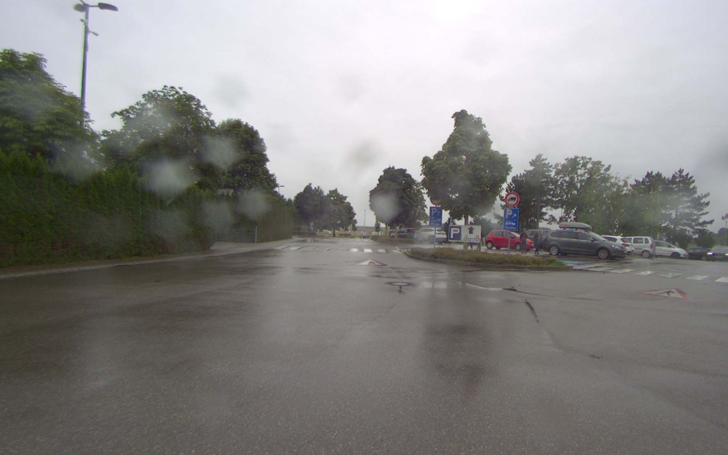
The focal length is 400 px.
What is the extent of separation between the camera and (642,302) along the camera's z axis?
329 inches

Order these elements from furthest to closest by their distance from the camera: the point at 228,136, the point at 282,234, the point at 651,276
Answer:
1. the point at 228,136
2. the point at 282,234
3. the point at 651,276

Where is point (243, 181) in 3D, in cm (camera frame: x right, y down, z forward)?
(-1156, -429, 3923)

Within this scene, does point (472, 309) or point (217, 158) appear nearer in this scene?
point (472, 309)

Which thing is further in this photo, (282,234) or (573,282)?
(282,234)

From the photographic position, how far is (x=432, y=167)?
1737 centimetres

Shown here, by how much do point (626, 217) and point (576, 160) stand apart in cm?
1813

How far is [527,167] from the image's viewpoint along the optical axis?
64.4 meters

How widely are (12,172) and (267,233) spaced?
59.2 feet

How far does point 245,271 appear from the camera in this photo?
24772 millimetres

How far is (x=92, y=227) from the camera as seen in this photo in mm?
13112

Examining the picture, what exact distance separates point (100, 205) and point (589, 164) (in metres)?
66.4

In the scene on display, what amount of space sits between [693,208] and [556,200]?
1964cm

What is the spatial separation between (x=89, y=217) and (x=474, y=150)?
47.5ft

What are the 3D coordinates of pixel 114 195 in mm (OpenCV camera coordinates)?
(-8470, -1037, 13917)

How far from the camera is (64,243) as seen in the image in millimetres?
12349

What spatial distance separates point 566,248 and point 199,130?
23547 mm

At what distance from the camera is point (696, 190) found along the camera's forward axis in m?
58.6

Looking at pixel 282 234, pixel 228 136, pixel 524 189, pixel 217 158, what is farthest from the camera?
pixel 524 189

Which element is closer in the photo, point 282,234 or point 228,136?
point 282,234

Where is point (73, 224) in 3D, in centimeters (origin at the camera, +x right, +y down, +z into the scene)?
(-889, -8, 1253)

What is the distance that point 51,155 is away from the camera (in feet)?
45.5

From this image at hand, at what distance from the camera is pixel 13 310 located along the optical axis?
10976 millimetres
